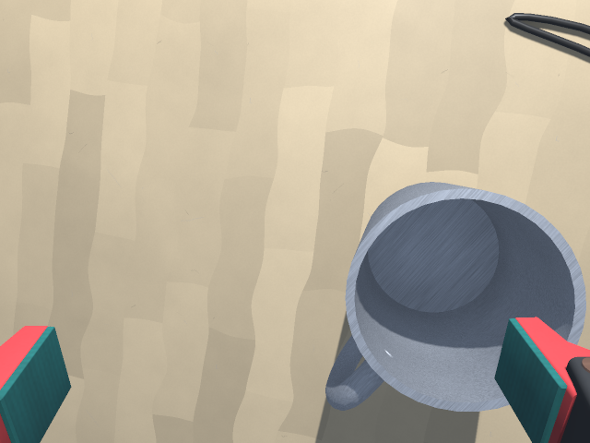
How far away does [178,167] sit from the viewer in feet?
0.85

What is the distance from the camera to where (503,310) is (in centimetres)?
19.1

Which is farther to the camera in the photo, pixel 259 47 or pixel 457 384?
pixel 259 47

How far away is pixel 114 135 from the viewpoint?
26.6 centimetres

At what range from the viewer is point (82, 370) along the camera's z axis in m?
0.29

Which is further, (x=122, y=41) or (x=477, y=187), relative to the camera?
(x=122, y=41)

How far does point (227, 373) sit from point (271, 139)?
5.52 inches

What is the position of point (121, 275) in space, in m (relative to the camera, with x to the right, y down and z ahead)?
(-0.107, 0.033, 0.275)

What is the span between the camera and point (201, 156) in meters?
0.26

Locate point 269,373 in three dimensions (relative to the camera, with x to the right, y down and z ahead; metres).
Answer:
(-0.015, 0.089, 0.262)

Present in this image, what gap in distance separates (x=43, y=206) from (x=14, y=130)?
0.05 m

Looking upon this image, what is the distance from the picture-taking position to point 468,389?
0.493ft

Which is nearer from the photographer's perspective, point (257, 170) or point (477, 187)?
point (477, 187)

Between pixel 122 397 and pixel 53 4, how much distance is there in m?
0.24

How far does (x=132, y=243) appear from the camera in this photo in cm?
27.1

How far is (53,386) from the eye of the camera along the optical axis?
9.6 centimetres

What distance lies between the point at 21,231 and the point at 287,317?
0.18 metres
